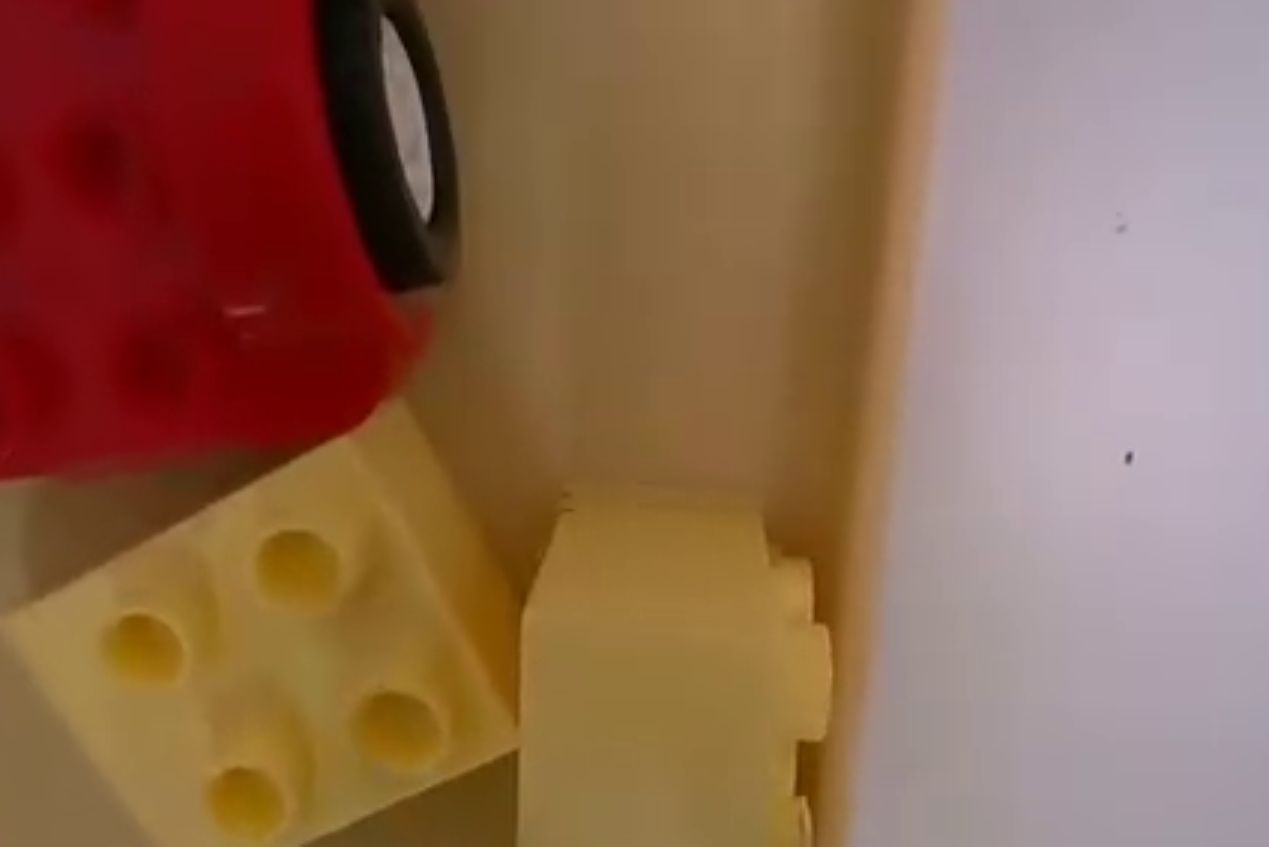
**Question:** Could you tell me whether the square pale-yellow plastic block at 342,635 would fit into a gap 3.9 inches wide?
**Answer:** yep

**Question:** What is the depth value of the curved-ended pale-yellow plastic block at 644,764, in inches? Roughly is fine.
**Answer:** 4 inches

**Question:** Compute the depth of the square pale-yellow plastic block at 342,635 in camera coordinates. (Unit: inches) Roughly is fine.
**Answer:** 4 inches

